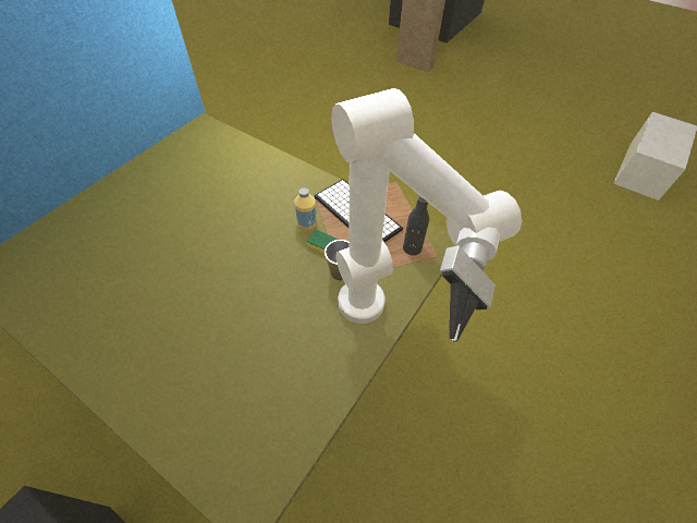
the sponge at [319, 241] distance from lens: 126 centimeters.
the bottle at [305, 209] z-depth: 125 centimeters.
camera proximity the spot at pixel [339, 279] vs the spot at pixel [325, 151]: The spot at pixel [339, 279].
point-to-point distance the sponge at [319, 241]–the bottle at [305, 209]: 11 centimeters.
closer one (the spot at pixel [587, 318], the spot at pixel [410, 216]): The spot at pixel [410, 216].
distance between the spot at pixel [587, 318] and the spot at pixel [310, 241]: 138 centimeters.
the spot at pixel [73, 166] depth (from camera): 135 centimeters.
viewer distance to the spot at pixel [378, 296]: 113 centimeters.
